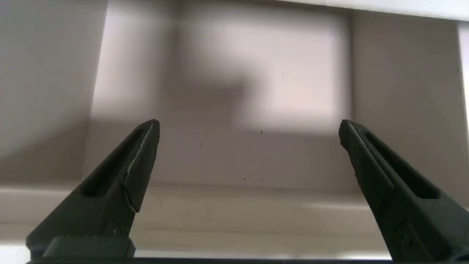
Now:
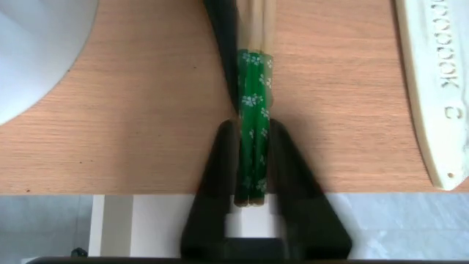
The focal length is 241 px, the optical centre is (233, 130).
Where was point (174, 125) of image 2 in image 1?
out of view
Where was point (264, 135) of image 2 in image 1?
moved
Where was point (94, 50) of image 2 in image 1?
out of view
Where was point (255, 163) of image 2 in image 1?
moved
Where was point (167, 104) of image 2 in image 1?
out of view
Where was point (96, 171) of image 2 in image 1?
out of view
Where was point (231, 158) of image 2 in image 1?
on the gripper
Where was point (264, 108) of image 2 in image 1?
moved
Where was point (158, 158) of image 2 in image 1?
out of view
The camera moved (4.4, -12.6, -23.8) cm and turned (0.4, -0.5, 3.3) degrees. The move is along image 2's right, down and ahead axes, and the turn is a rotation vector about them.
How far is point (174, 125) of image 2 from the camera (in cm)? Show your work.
Match in image 1: out of view, so can't triangulate
Depth by eye ~ 13.8 cm
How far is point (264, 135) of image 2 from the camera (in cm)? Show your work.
Match in image 1: it moved, so can't triangulate
Depth by eye ~ 11.6 cm
